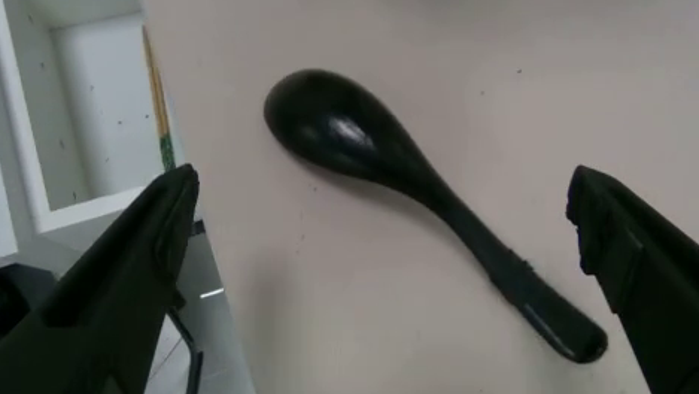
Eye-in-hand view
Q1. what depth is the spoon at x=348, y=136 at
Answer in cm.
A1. The camera is 18.0 centimetres from the spoon at x=348, y=136.

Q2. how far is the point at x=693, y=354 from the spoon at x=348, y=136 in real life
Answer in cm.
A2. About 12.6 centimetres, straight-line.

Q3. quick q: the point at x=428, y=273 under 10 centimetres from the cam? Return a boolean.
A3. False

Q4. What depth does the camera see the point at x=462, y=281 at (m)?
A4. Maybe 0.196 metres.

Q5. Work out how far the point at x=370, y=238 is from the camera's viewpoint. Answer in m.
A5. About 0.195 metres.

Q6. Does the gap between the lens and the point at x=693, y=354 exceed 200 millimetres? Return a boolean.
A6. False

